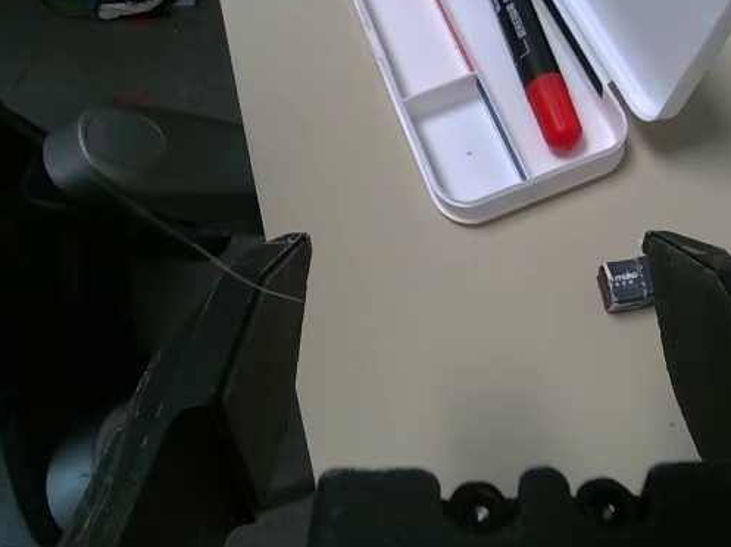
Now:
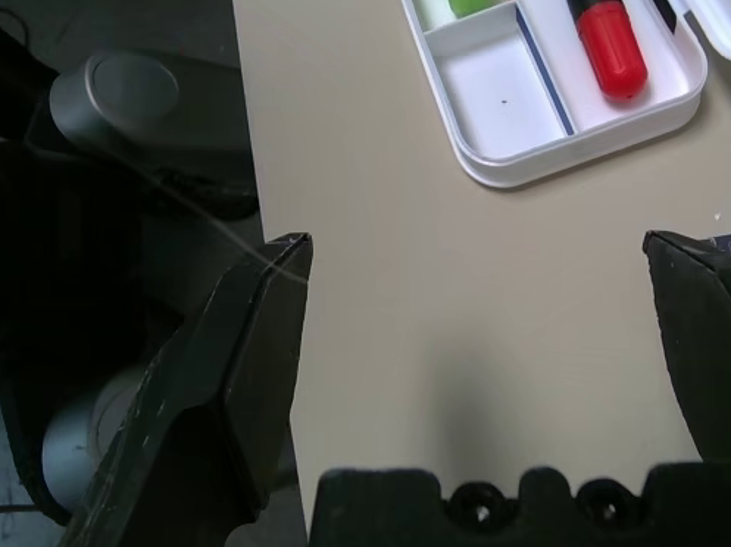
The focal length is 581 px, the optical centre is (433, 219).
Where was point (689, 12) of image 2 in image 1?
[611, 82]
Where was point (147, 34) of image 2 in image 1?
[109, 80]
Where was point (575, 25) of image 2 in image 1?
[524, 91]
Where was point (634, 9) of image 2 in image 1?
[570, 78]
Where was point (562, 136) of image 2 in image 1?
[518, 181]
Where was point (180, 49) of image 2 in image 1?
[142, 94]
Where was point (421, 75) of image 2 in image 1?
[399, 133]
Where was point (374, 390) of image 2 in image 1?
[372, 394]
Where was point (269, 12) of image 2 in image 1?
[267, 80]
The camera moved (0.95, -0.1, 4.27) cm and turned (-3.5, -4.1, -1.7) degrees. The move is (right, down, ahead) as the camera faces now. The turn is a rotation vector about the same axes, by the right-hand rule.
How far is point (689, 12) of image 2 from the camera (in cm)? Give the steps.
In image 1: (611, 82)
Lens distortion: small
Corrected for the turn = (611, 82) rotated by (3.5, 4.1, 1.7) degrees = (666, 46)
Disparity in y = 46 - 12 = 34 px
Pixels from centre = 46 - 219 = -173 px
Depth = (focal length * move down - pixels from centre * move ahead) / disparity = (581 * (-0.1) - (-173) * 4.27) / 34 = (-58.1 - (-738.71)) / 34 = 680.61 / 34 = 20.0 cm
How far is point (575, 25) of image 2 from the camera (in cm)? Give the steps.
In image 1: (524, 91)
Lens distortion: small
Corrected for the turn = (524, 91) rotated by (3.5, 4.1, 1.7) degrees = (573, 55)
Disparity in y = 55 - 25 = 30 px
Pixels from centre = 55 - 219 = -164 px
Depth = (focal length * move down - pixels from centre * move ahead) / disparity = (581 * (-0.1) - (-164) * 4.27) / 30 = (-58.1 - (-700.28)) / 30 = 642.18 / 30 = 21.4 cm
